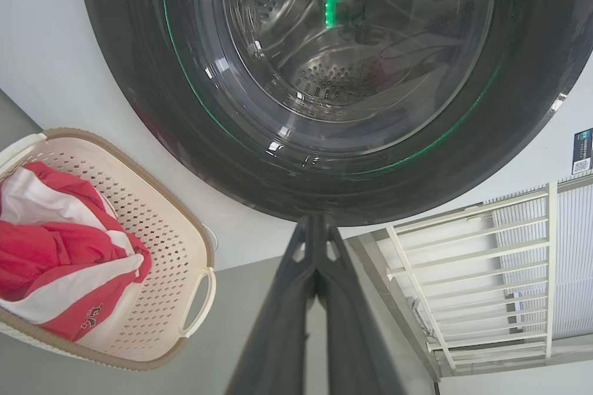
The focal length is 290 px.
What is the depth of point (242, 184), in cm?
39.2
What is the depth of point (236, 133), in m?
0.358
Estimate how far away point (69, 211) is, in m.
0.347
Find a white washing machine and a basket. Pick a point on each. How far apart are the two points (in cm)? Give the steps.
White washing machine: pixel (374, 98), depth ≈ 37.4 cm
Basket: pixel (140, 343), depth ≈ 38.9 cm
Difference in the image plane ≈ 46.2 cm
Depth difference = 38.9 - 37.4 = 1.5 cm
Distance = √(difference in the image plane² + depth difference²) = √(46.2² + 1.5²) = 46.2 cm
